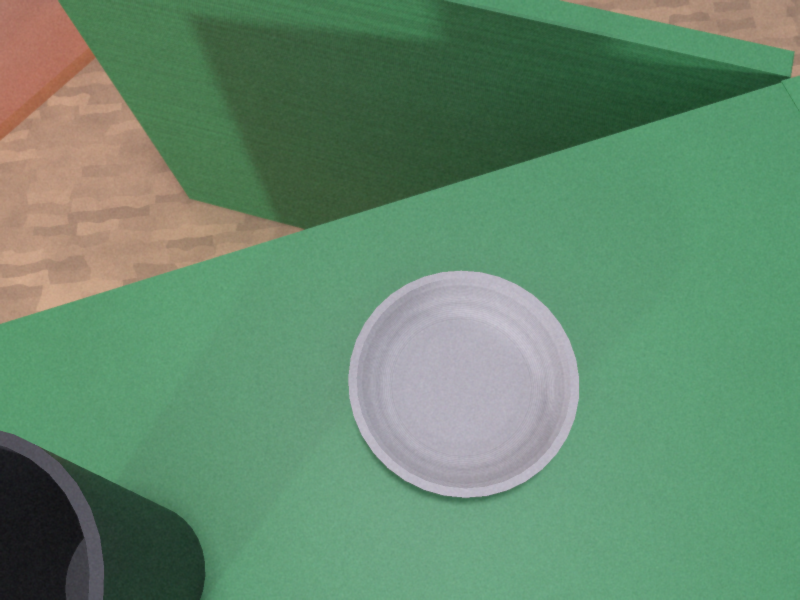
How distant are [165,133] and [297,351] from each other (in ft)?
1.118

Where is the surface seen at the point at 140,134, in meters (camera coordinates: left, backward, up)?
(0.251, -0.693, 0.160)

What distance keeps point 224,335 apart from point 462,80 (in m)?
0.195

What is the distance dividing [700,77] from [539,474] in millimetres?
199

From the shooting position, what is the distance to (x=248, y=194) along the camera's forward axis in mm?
615

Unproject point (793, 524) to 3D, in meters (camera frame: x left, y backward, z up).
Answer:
(-0.139, -0.252, -0.079)

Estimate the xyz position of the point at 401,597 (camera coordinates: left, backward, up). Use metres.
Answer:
(-0.001, -0.248, -0.103)

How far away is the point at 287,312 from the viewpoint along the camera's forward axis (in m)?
0.282

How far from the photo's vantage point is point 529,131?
40.8cm

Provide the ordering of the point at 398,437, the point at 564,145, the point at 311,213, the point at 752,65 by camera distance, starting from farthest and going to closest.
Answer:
the point at 311,213 > the point at 564,145 > the point at 752,65 > the point at 398,437

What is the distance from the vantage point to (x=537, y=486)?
25.9 centimetres

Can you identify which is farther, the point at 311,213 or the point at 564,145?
the point at 311,213

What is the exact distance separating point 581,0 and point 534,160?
1.683ft

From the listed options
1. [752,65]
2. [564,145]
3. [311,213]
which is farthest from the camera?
[311,213]

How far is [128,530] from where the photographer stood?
172 millimetres

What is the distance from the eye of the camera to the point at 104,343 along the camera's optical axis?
0.280 meters

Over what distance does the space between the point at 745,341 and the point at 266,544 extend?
0.637 ft

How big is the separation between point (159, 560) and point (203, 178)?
18.32 inches

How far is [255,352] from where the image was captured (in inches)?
10.92

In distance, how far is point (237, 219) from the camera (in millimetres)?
662

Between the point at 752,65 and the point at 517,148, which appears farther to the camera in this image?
the point at 517,148

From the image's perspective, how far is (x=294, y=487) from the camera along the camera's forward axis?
0.261 metres

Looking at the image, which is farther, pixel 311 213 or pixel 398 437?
pixel 311 213
